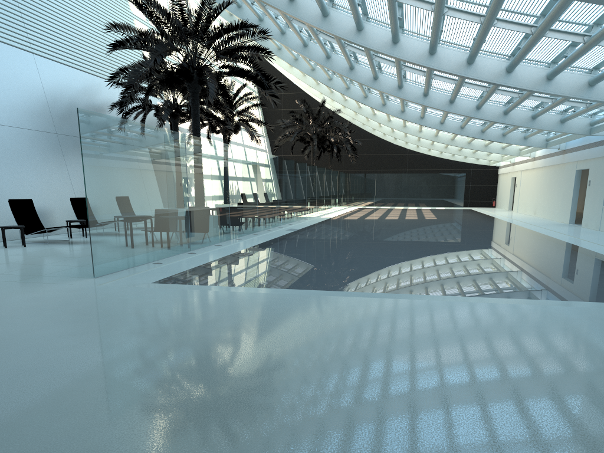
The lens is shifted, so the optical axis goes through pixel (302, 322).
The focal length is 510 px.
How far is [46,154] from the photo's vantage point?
16604mm

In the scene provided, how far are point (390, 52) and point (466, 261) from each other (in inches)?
231

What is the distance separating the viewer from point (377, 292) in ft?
25.2

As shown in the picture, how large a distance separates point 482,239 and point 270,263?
27.3ft

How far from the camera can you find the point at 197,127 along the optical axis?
1490cm

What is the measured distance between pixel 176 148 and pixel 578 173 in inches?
712

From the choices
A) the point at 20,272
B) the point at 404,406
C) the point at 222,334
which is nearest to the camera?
the point at 404,406

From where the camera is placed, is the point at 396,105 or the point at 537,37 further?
the point at 396,105

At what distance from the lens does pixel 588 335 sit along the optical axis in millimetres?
5302

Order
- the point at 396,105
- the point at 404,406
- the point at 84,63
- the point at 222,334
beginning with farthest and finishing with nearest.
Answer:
the point at 396,105 → the point at 84,63 → the point at 222,334 → the point at 404,406

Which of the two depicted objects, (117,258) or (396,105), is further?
(396,105)

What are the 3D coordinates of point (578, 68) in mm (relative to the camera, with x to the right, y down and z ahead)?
(6610, -6064, 12274)

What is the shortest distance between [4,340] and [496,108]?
18057 millimetres

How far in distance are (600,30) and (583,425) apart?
862 centimetres

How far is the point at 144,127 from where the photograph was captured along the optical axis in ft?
32.4

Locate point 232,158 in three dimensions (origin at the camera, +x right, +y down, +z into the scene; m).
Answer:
(-1.99, -4.69, 14.77)

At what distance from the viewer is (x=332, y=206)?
113 feet

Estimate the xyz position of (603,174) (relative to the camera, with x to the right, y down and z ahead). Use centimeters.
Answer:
(1090, -535, 1859)

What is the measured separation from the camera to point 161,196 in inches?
421

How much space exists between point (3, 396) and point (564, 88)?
13.5 meters

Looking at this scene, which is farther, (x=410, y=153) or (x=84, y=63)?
(x=410, y=153)

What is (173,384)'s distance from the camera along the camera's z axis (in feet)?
13.0

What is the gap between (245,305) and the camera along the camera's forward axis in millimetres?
6636
